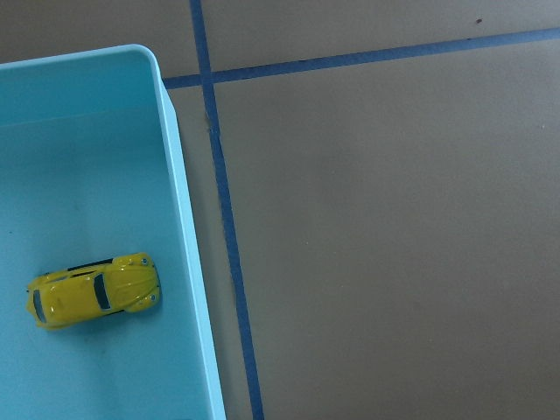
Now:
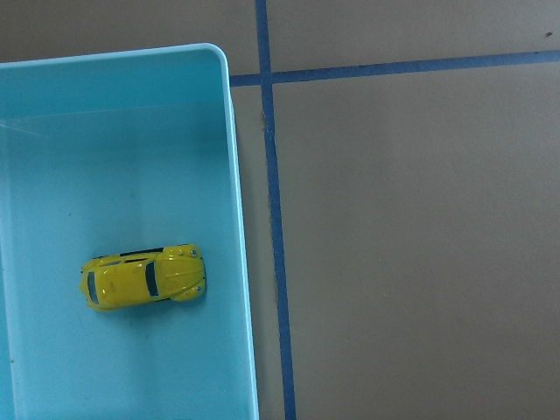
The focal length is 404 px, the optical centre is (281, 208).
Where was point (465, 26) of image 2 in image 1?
[399, 17]
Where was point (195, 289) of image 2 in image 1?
[149, 298]
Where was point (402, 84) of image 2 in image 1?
[343, 77]
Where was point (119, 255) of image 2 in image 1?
[66, 269]
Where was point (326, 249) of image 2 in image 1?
[281, 246]
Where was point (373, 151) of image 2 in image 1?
[319, 145]
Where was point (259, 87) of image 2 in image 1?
[200, 87]
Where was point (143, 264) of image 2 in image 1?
[90, 277]
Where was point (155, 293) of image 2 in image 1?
[106, 306]
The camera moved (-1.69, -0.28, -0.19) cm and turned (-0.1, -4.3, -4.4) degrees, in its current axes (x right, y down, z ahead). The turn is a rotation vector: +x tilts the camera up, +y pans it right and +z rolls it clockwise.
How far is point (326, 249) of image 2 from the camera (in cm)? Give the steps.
In image 1: (281, 246)
Lens distortion: small
Without the rotation = (281, 246) rotated by (0.1, 4.3, 4.4) degrees = (308, 246)
Shift in x = 308 - 326 = -18 px
Pixels from centre = 308 - 281 = 27 px
Depth = (focal length * move right - pixels from centre * move ahead) / shift = (404 * (-1.69) - 27 * (-0.19)) / (-18) = (-682.76 - (-5.13)) / (-18) = -677.63 / (-18) = 37.6 cm
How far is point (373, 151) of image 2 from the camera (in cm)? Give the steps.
In image 1: (319, 145)
Lens distortion: small
Without the rotation = (319, 145) rotated by (0.1, 4.3, 4.4) degrees = (355, 148)
Shift in x = 355 - 373 = -18 px
Pixels from centre = 355 - 281 = 74 px
Depth = (focal length * move right - pixels from centre * move ahead) / shift = (404 * (-1.69) - 74 * (-0.19)) / (-18) = (-682.76 - (-14.06)) / (-18) = -668.7 / (-18) = 37.2 cm
